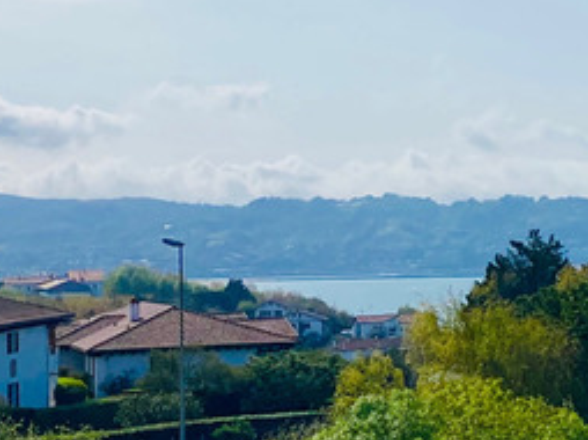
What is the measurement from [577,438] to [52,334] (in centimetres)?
3487

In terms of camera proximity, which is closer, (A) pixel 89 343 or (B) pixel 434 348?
(B) pixel 434 348

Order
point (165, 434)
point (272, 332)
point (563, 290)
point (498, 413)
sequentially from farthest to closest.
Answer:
point (272, 332) > point (563, 290) > point (165, 434) > point (498, 413)

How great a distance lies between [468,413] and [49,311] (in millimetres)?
34477

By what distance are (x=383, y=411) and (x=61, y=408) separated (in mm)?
24110

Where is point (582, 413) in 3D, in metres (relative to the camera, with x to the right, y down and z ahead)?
(9.26, 6.21, 55.42)

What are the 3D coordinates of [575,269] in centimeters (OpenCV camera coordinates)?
(1296, 230, 7942)

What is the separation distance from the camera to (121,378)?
67291 mm

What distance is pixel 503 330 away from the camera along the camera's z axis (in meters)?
55.5

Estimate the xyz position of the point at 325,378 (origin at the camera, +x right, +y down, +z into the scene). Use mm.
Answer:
(1125, 5704, 62149)

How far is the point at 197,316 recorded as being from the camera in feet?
247

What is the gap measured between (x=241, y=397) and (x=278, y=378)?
1500 mm

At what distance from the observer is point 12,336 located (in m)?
62.7

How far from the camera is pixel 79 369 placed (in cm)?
7220

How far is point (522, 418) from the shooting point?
35.9 meters

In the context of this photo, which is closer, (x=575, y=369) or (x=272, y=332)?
(x=575, y=369)

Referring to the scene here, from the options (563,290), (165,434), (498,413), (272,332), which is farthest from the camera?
(272,332)

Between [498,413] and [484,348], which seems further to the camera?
[484,348]

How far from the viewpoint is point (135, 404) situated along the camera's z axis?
182 ft

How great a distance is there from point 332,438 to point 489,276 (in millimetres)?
46568

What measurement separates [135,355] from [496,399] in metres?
31.3

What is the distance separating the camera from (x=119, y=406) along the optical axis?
56274 mm

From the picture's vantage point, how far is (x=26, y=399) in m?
63.6
